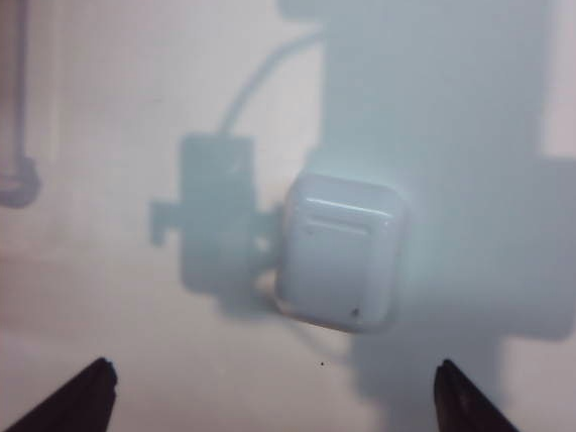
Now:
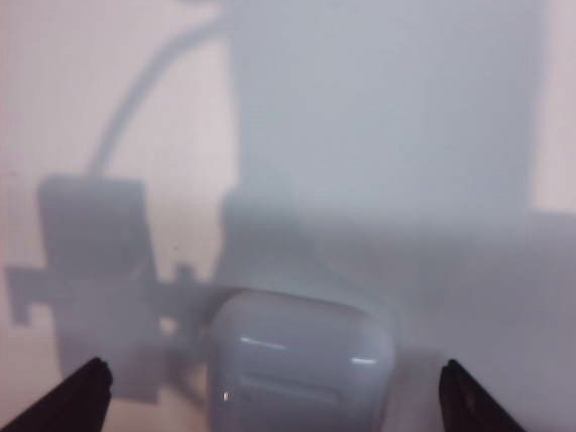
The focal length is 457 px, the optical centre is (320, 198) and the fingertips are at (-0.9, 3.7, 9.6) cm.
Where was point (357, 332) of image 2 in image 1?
[383, 199]
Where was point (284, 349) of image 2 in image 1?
[336, 205]
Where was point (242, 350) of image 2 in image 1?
[309, 205]
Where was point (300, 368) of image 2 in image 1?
[345, 213]
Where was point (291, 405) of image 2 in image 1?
[338, 236]
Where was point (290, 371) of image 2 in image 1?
[339, 214]
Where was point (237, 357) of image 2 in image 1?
[305, 208]
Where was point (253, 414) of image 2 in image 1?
[313, 244]
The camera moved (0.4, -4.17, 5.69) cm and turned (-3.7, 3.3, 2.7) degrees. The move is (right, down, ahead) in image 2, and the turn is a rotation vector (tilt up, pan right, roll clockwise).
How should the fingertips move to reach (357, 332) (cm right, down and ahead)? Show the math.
Same point in image 1: (383, 199)
Lens distortion: small
Corrected for the turn = (383, 199) rotated by (3.7, -3.3, -2.7) degrees = (356, 167)
Shift in y = 167 - 332 = -165 px
Pixels from centre = 167 - 198 = -31 px
Depth = (focal length * move down - pixels from centre * move ahead) / shift = (457 * (-4.17) - (-31) * 5.69) / (-165) = (-1905.69 - (-176.39)) / (-165) = -1729.3 / (-165) = 10.5 cm
Right of the camera = (x - centre x) * depth / focal length = (357 - 320) * 10.5 / 457 = 0.9 cm
Down from the camera = (y - centre y) * depth / focal length = (332 - 198) * 10.5 / 457 = 3.1 cm
Offset = (right, down, depth) - fingertips = (0.9, 3.1, 10.5) - (-0.9, 3.7, 9.6) = (1.8, -0.6, 0.9) cm
Would closing now pinch that exact spot? maybe
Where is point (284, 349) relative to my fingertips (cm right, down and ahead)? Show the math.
Same point in image 1: (336, 205)
Lens distortion: small
Corrected for the turn = (336, 205) rotated by (3.7, -3.3, -2.7) degrees = (309, 175)
Shift in y = 175 - 349 = -174 px
Pixels from centre = 175 - 198 = -23 px
Depth = (focal length * move down - pixels from centre * move ahead) / shift = (457 * (-4.17) - (-23) * 5.69) / (-174) = (-1905.69 - (-130.87)) / (-174) = -1774.82 / (-174) = 10.2 cm
Right of the camera = (x - centre x) * depth / focal length = (284 - 320) * 10.2 / 457 = -0.8 cm
Down from the camera = (y - centre y) * depth / focal length = (349 - 198) * 10.2 / 457 = 3.4 cm
Offset = (right, down, depth) - fingertips = (-0.8, 3.4, 10.2) - (-0.9, 3.7, 9.6) = (0.1, -0.3, 0.6) cm
Would closing now pinch that exact spot? maybe
